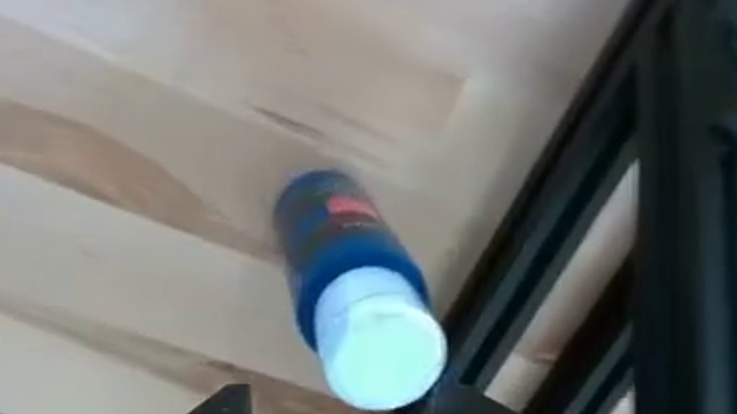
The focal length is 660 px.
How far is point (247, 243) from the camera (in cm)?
23.5
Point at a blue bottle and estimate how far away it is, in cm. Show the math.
Position in the image: (349, 281)
Endpoints: (294, 319), (413, 260)
Apparent span = √((413 − 294)² + (319 − 260)²) = 133 px
True span ≈ 3.3 cm
Depth = focal length × true span / apparent span = 660 × 3.3 / 133 = 16.4 cm
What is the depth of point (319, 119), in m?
0.218
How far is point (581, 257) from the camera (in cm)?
25.0
